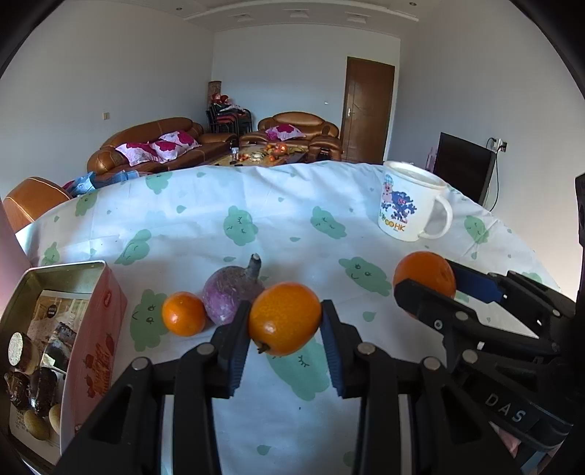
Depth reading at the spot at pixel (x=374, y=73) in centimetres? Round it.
284 centimetres

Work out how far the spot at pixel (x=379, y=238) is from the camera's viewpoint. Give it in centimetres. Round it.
29 centimetres

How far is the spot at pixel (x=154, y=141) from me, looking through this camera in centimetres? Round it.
217 centimetres

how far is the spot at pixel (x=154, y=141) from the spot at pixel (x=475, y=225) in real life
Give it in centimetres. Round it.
301 centimetres

